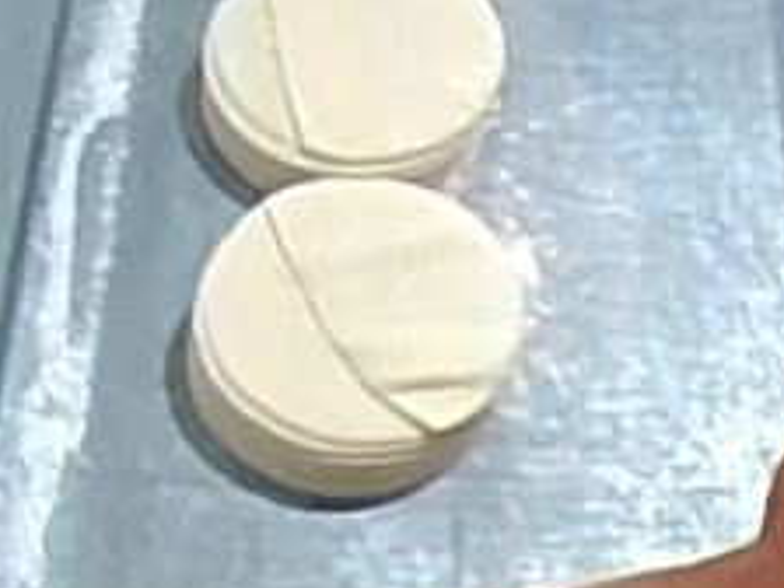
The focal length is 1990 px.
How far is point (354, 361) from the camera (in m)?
0.541
